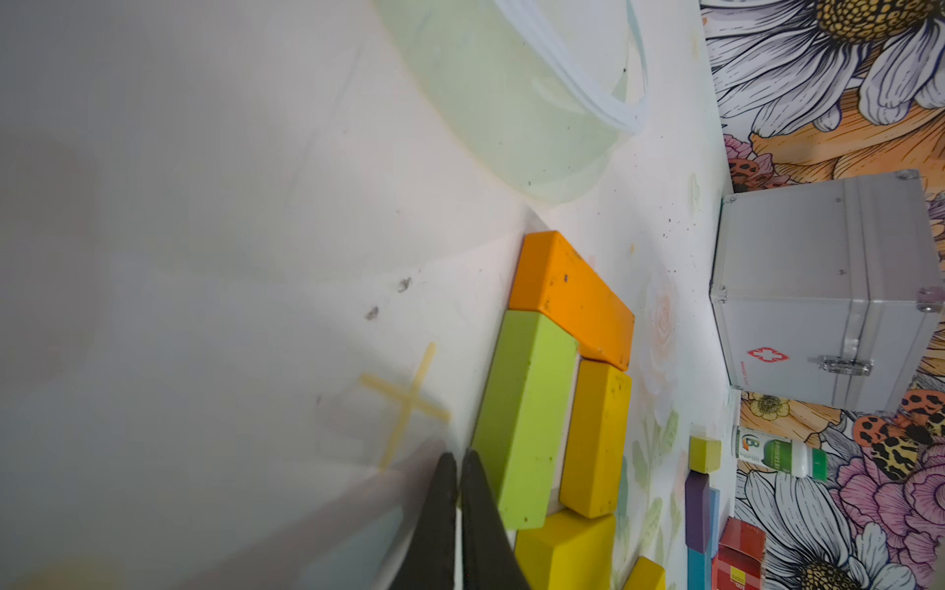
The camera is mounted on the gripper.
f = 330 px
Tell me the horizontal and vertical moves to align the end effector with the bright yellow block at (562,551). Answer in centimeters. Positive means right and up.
(+3.5, -4.2)
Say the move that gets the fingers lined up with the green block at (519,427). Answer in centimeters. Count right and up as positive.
(+1.7, +0.7)
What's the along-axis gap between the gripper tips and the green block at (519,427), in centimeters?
0.9
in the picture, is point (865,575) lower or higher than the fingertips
lower
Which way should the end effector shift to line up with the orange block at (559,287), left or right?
right
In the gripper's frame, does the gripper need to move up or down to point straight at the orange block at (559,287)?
up
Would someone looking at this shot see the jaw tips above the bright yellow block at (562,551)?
yes
